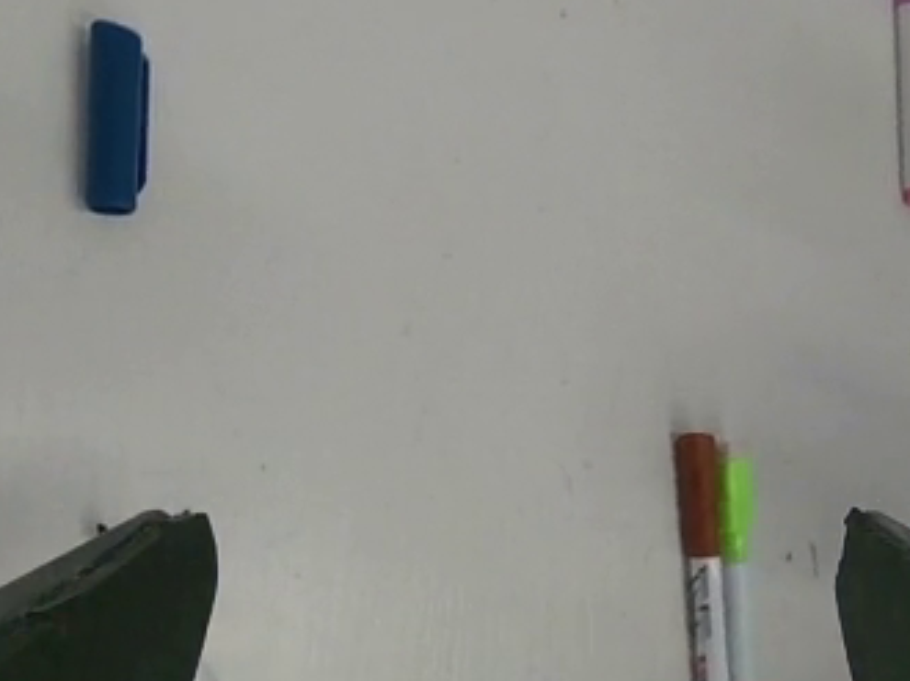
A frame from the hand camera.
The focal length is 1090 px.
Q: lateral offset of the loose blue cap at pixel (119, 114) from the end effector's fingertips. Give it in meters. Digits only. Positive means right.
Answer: -0.090
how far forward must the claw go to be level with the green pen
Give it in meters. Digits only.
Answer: 0.109
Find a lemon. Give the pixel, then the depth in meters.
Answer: not in frame
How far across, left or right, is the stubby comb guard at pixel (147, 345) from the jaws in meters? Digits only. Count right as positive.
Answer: not in this picture
